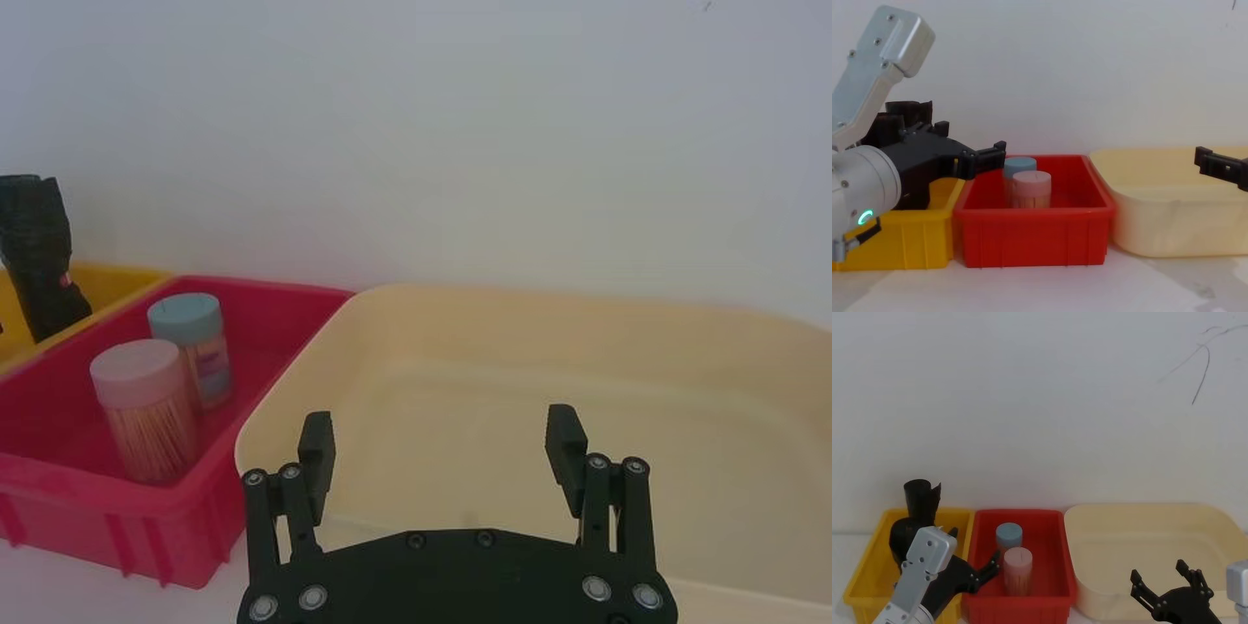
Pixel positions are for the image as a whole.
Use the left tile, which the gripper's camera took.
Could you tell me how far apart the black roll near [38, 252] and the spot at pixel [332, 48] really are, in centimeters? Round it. roughly 29 cm
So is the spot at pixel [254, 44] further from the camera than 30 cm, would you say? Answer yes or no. yes
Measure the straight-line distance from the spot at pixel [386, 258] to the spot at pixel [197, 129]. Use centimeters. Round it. roughly 19 cm
